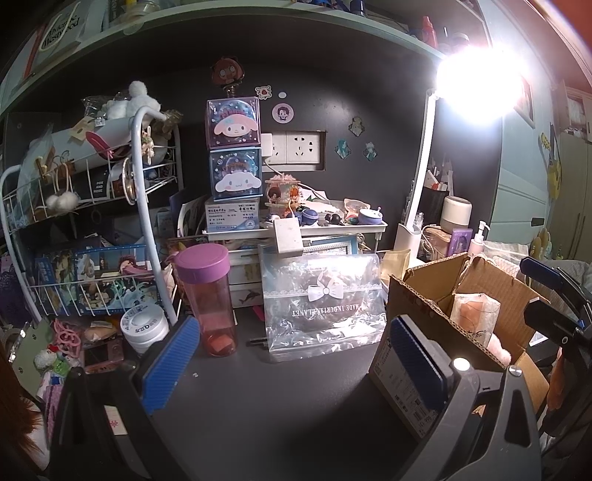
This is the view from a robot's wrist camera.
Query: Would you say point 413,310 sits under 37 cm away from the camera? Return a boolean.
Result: True
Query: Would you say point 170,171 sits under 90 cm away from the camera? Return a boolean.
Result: True
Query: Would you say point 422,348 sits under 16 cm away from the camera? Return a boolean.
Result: True
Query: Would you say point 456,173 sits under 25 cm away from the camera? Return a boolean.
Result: False
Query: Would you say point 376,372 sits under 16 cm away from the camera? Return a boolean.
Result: False
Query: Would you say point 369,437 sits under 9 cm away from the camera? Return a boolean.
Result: False
